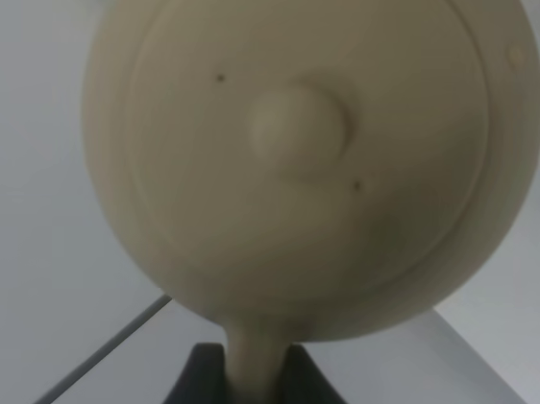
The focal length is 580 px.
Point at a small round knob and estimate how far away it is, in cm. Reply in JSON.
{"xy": [299, 125], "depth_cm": 9.0}
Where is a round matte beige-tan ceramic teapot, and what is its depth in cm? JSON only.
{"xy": [314, 149], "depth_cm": 9.1}
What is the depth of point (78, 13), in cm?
24.6
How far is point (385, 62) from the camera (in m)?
0.092
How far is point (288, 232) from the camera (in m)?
0.094
